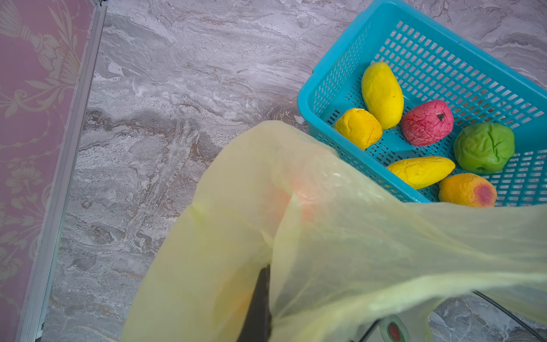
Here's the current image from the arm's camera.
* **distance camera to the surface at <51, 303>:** 26.0 centimeters
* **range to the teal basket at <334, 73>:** 29.2 centimeters
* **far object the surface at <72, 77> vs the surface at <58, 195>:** the surface at <72, 77>
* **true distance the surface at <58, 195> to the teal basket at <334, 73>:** 46.2 centimeters
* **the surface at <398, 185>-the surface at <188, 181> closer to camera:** the surface at <398, 185>
